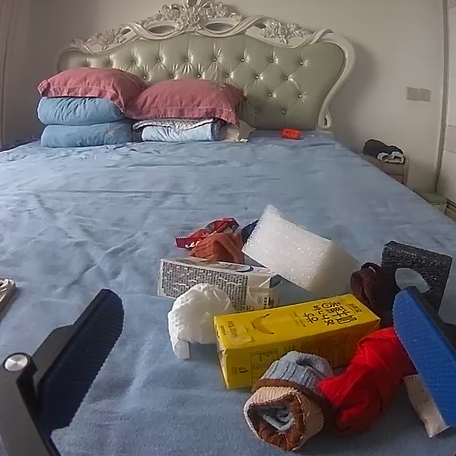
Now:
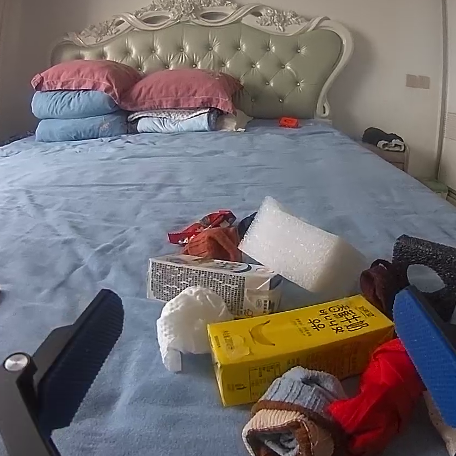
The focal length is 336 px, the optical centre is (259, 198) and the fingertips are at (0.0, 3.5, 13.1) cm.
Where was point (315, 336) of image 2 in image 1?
[308, 327]
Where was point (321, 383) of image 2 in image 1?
[312, 365]
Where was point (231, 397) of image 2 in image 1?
[234, 380]
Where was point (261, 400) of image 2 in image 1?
[261, 379]
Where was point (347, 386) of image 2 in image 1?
[338, 373]
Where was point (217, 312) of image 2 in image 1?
[223, 306]
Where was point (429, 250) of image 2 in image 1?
[414, 254]
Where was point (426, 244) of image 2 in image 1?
[412, 249]
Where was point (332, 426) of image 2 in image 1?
[322, 401]
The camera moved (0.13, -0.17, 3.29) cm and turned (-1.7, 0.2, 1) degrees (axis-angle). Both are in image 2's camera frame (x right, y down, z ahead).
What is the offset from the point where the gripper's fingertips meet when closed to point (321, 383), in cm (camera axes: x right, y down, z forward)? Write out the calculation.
In image 1: (312, 365)
Lens distortion: too large to triangulate
Depth by eye ≈ 15.4 cm
Right of the camera ≈ 3.2 cm
Down from the camera ≈ 9.7 cm
From the fingertips = (right, down, depth) − fingertips = (3.2, 9.7, 15.4) − (0.0, 3.5, 13.1) = (3.2, 6.2, 2.3) cm
Between the fingers? no
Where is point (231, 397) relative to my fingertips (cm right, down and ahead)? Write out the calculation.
In image 1: (234, 380)
Lens distortion: too large to triangulate
Depth by eye ≈ 18.1 cm
Right of the camera ≈ -1.7 cm
Down from the camera ≈ 12.3 cm
From the fingertips = (right, down, depth) − fingertips = (-1.7, 12.3, 18.1) − (0.0, 3.5, 13.1) = (-1.7, 8.8, 5.0) cm
Between the fingers? no
